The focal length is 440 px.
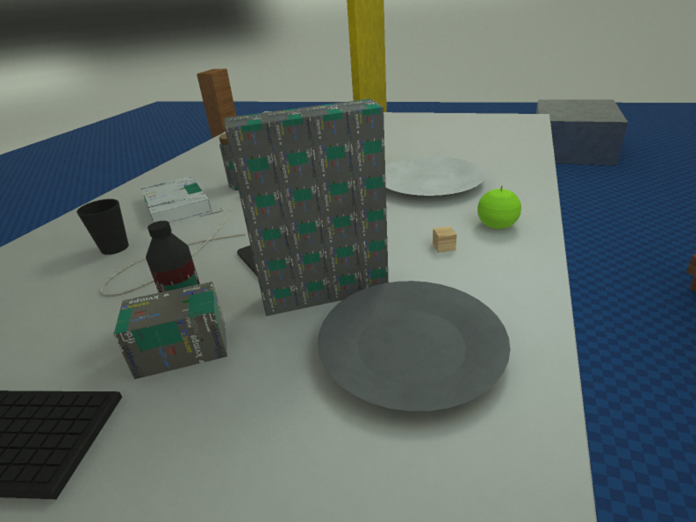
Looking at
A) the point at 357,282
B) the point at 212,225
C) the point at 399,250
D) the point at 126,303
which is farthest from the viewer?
the point at 212,225

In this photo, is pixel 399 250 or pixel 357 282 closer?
pixel 357 282

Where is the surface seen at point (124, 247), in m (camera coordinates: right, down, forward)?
(-0.454, -0.027, 0.886)

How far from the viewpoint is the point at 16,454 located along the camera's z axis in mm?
472

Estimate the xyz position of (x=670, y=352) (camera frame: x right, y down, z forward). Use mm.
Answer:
(1137, 322, 1540)

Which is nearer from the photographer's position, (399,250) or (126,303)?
(126,303)

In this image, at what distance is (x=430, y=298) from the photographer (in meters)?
0.66

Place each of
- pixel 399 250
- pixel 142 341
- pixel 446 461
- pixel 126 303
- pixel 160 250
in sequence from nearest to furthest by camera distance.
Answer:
pixel 446 461 < pixel 142 341 < pixel 126 303 < pixel 160 250 < pixel 399 250

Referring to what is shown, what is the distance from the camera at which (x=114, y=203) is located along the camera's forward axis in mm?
876

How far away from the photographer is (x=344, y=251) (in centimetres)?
64.6

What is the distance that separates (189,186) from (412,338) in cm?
74.3

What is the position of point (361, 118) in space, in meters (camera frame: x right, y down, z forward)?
(0.017, -0.180, 0.553)

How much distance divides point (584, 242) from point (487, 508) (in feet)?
6.93

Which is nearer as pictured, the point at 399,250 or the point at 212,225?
the point at 399,250

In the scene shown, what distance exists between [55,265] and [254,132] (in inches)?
23.07

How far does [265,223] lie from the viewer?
59.2 centimetres

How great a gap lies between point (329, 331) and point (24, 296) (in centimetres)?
57.0

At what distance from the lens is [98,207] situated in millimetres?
880

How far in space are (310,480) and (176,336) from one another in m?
0.25

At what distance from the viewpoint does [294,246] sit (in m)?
0.62

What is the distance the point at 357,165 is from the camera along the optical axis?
0.58 meters

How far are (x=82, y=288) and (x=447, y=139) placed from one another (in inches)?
41.51

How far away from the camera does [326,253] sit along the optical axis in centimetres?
64.0
